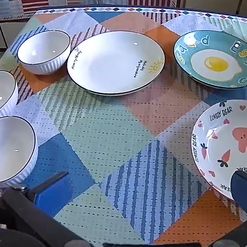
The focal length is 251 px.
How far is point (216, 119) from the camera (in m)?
0.431
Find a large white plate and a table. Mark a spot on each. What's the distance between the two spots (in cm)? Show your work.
Large white plate: pixel (116, 63), depth ≈ 51.9 cm
Table: pixel (121, 126), depth ≈ 43.6 cm
Difference in the image plane ≈ 13.3 cm
Depth difference = 51.9 - 43.6 = 8.3 cm
Distance = √(difference in the image plane² + depth difference²) = √(13.3² + 8.3²) = 15.7 cm
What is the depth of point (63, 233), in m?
0.060
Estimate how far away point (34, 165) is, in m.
0.340
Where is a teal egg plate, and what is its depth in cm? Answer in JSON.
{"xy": [217, 59], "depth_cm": 55.3}
